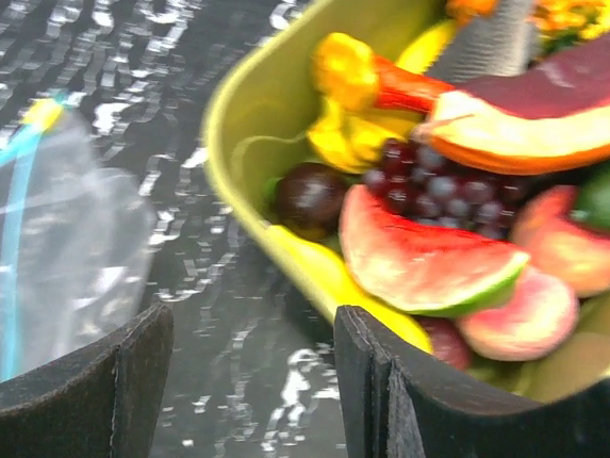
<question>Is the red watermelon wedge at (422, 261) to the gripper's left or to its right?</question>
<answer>Right.</answer>
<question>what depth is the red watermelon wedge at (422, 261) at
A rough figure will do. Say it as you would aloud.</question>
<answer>Thirty centimetres.</answer>
